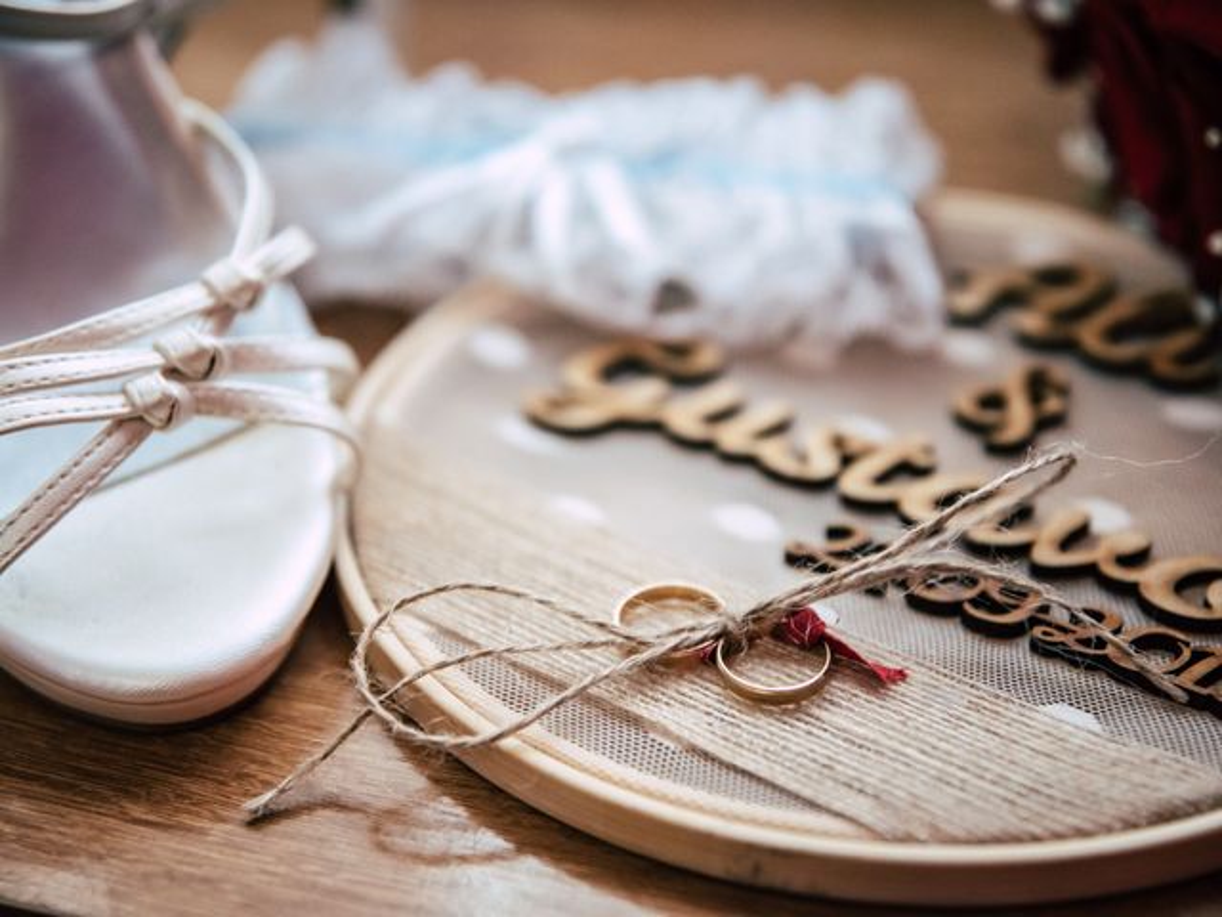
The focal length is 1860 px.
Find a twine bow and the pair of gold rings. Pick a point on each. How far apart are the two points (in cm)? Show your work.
Twine bow: pixel (747, 623), depth ≈ 33.8 cm
Pair of gold rings: pixel (720, 646), depth ≈ 33.9 cm
Difference across the image ≈ 0.6 cm
Depth difference = 33.9 - 33.8 = 0.1 cm
Distance = √(difference across the image² + depth difference²) = √(0.6² + 0.1²) = 0.6 cm
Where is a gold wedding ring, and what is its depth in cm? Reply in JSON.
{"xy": [766, 688], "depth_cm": 33.2}
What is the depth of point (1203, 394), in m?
0.412
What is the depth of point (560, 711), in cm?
33.3
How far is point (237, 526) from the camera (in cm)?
36.0
